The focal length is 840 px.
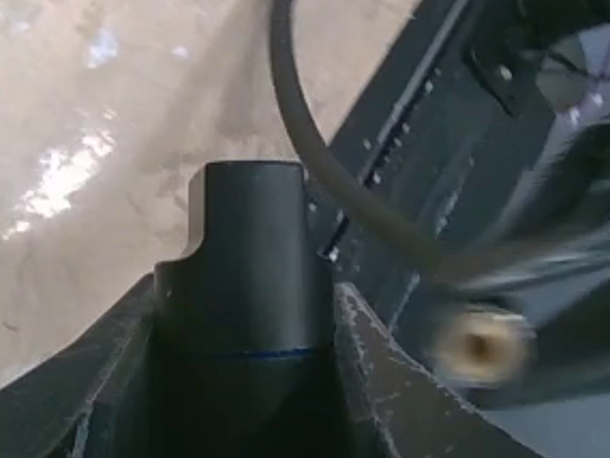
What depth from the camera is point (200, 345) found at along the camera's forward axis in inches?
4.31

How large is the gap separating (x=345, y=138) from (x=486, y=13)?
18.2 cm

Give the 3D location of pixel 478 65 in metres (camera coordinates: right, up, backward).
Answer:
(0.128, 0.121, -0.610)

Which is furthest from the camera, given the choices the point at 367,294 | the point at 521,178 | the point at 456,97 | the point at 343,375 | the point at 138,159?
the point at 521,178

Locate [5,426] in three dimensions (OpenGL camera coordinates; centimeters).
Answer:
(-3.0, -2.0, -8.4)

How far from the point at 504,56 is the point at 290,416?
56.8cm

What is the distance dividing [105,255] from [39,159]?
2.21 inches

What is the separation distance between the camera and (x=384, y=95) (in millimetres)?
553

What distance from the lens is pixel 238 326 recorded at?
0.355 feet

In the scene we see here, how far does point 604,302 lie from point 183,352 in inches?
5.12

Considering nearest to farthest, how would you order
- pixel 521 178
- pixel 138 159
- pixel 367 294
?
pixel 138 159
pixel 367 294
pixel 521 178

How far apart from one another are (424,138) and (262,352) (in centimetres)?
47.6

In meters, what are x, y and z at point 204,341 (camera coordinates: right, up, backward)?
(-0.013, -0.014, -0.109)

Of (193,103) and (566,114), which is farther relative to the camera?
(566,114)

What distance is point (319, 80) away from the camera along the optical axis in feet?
1.684

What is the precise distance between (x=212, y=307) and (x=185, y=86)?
1.150 feet

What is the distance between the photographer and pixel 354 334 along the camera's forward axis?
0.380ft

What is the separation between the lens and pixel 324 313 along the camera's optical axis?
0.116 m

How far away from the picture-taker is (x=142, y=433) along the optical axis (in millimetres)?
102

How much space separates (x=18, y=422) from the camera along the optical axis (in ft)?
0.278

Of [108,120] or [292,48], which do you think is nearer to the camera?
[108,120]

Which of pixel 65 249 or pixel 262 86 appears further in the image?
pixel 262 86

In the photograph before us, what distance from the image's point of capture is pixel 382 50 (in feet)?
1.819
